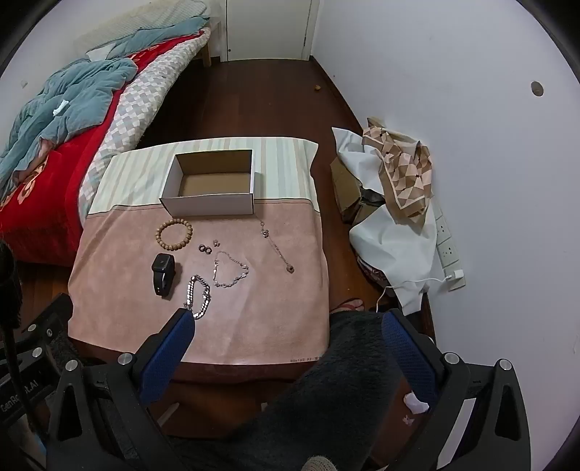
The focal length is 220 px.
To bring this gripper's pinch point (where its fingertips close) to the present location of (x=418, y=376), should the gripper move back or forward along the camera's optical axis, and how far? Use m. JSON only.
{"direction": "back", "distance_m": 0.063}

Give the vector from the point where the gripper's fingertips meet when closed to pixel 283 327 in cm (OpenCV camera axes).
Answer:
(-0.9, 10.3, 23.7)

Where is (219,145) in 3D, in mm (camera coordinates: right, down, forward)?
(-180, -263, 523)

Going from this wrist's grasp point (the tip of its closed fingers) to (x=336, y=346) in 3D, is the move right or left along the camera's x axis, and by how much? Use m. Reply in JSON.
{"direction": "right", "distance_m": 0.074}

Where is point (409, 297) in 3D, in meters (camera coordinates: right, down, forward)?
(0.434, 0.183, 0.700)

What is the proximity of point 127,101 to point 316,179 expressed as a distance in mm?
950

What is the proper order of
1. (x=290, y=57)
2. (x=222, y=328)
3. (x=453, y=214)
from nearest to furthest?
(x=222, y=328) → (x=453, y=214) → (x=290, y=57)

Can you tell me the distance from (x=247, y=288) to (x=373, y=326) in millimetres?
224

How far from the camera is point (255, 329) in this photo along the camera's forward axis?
1.181ft

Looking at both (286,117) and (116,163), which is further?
(286,117)

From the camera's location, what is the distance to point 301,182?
1.623ft

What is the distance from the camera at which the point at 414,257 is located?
2.360 ft

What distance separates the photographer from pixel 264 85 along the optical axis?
1443 mm

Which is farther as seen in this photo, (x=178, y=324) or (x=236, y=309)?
(x=236, y=309)

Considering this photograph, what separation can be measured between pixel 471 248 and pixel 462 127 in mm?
406

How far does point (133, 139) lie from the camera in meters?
0.554

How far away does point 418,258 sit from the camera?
28.13 inches

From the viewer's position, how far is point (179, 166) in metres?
0.441

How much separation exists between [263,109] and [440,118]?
110.5 cm

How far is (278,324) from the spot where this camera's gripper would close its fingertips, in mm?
258

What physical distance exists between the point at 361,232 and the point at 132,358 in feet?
2.783

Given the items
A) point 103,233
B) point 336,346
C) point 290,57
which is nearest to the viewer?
point 336,346

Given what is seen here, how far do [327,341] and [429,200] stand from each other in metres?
0.654

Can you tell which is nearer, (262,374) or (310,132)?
(262,374)

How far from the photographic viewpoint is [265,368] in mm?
335

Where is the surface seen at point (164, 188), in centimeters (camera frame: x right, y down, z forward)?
(-23.9, -11.2, 37.5)

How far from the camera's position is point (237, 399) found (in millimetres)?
664
